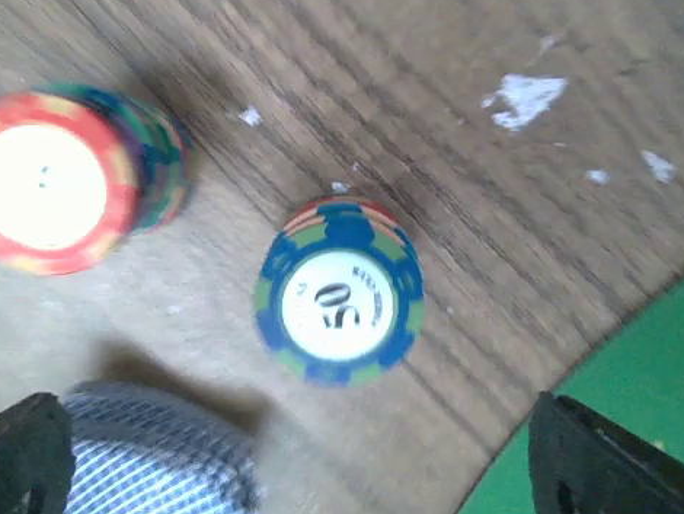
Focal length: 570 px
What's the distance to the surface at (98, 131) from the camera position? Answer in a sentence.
The distance from the camera to the surface at (98, 131) is 114mm.
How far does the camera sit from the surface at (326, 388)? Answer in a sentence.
Looking through the camera, the surface at (326, 388) is about 180mm away.
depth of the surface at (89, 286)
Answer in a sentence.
The z-distance from the camera to the surface at (89, 286) is 168mm.
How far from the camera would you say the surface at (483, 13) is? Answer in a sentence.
The camera is separated from the surface at (483, 13) by 154mm.
